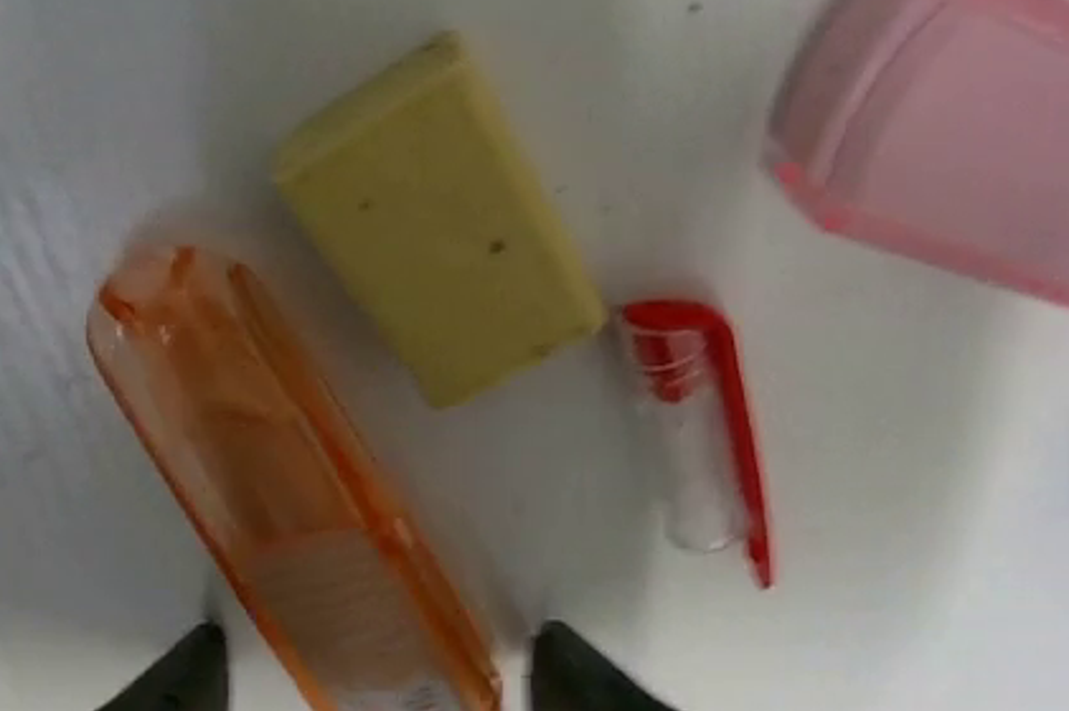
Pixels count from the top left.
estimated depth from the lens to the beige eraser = 4 in.
